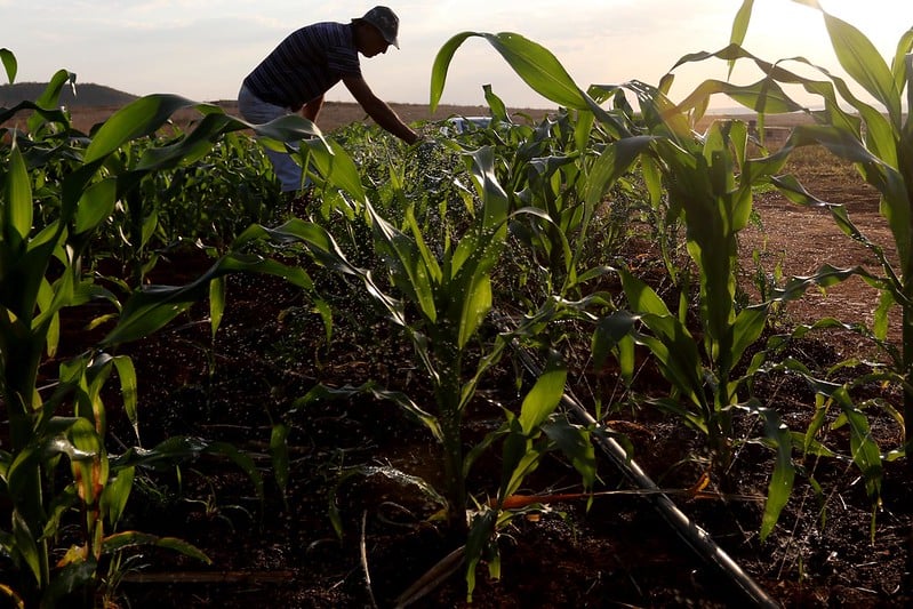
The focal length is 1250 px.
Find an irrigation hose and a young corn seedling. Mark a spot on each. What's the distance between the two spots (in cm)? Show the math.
Irrigation hose: pixel (659, 497), depth: about 255.9 cm
Young corn seedling: pixel (706, 241), depth: about 248.3 cm
Gap across the image: about 52.7 cm
Depth gap = 255.9 - 248.3 = 7.6 cm
Total distance = sqrt(gap across the image^2 + depth gap^2) = sqrt(52.7^2 + 7.6^2) = 53.2 cm
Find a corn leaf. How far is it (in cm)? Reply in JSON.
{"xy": [521, 63], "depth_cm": 238.7}
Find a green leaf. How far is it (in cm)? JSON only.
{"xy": [181, 297], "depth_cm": 212.8}
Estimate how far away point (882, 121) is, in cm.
267.5
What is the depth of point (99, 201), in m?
2.120
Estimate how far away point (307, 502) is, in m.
2.612
